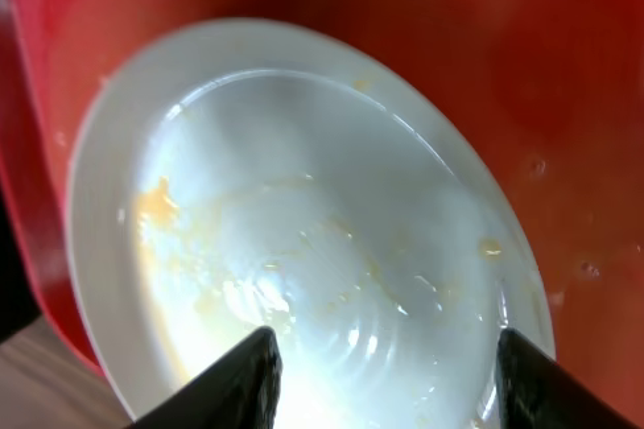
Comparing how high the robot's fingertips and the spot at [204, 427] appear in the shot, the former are higher.
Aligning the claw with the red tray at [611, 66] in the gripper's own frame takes 5.4 cm to the right and 5.5 cm up.
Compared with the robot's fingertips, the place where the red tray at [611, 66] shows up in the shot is higher.
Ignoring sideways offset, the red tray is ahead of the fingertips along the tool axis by 3.5 cm.
